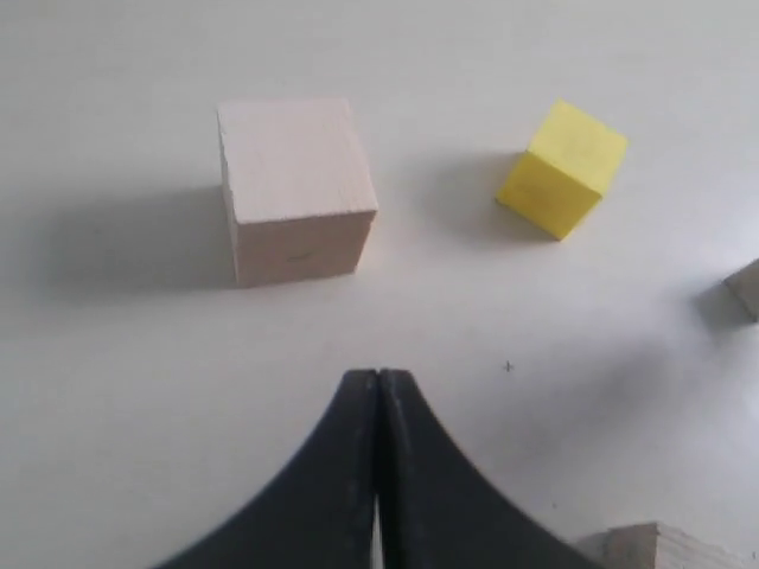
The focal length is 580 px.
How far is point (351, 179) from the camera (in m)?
0.338
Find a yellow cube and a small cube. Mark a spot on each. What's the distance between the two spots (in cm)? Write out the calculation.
Yellow cube: pixel (560, 178), depth: about 40.0 cm
Small cube: pixel (299, 192), depth: about 32.5 cm
Offset in the image plane: about 16.9 cm
Depth offset = 40.0 - 32.5 = 7.5 cm
Straight-line distance = sqrt(offset in the image plane^2 + depth offset^2) = sqrt(16.9^2 + 7.5^2) = 18.5 cm
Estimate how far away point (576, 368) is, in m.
0.396
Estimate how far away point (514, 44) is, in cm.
54.2
